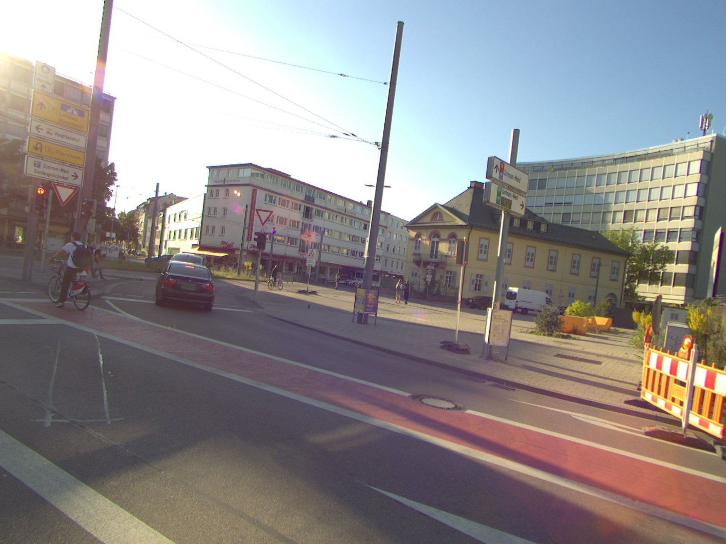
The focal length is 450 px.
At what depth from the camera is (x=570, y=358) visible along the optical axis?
1390 cm

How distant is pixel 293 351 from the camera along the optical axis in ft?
30.2

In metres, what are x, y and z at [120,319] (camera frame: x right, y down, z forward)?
(-5.57, 1.04, 10.00)

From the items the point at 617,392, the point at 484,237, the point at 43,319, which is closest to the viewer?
the point at 43,319

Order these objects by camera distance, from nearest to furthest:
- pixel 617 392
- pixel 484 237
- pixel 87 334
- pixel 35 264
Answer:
pixel 87 334, pixel 617 392, pixel 35 264, pixel 484 237

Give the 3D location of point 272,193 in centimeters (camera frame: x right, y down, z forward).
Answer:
(-1436, -1182, 7006)

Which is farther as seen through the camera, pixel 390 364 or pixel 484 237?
pixel 484 237

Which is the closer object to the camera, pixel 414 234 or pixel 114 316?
pixel 114 316

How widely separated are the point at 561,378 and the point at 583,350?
707 cm

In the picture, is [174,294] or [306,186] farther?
[306,186]

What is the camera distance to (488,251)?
53941 millimetres

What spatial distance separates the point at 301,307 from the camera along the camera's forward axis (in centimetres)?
2152

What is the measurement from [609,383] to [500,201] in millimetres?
4688

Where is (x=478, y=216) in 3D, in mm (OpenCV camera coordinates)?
(13862, -6448, 55096)

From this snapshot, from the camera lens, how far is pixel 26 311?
360 inches

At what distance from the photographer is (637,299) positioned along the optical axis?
61.2 meters

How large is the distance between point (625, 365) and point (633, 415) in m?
6.48

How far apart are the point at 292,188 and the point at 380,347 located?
214 feet

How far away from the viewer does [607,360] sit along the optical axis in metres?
14.3

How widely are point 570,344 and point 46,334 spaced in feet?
58.2

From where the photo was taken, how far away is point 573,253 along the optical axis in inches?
2311

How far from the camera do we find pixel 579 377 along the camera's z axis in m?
10.7

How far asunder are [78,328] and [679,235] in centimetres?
8049
